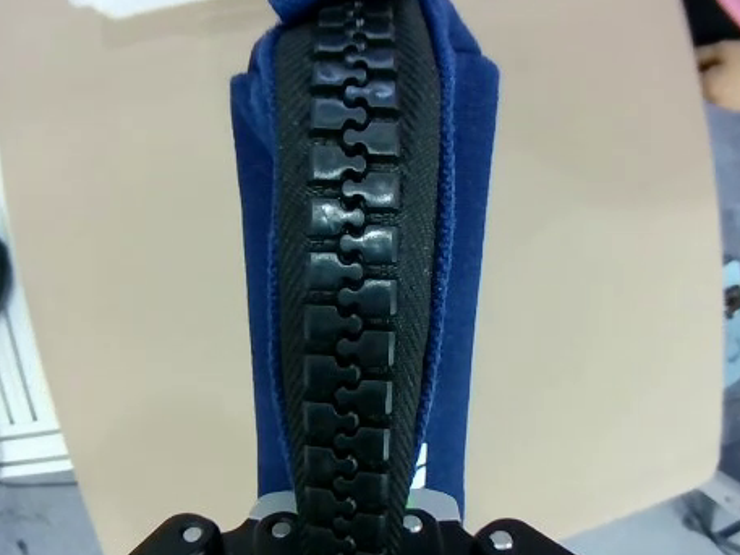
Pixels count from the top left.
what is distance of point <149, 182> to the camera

It's about 40.7 centimeters away.

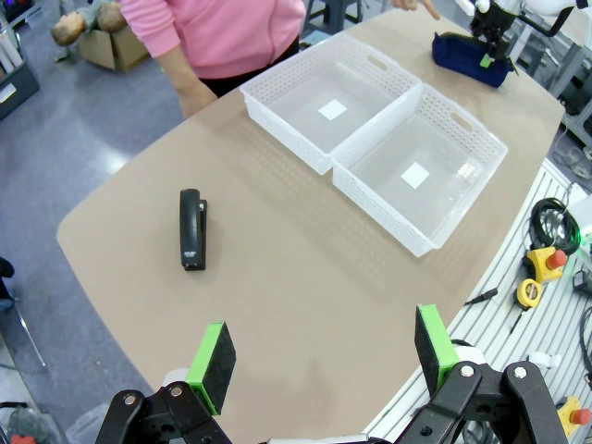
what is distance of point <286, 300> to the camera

It's about 48.5 centimeters away.

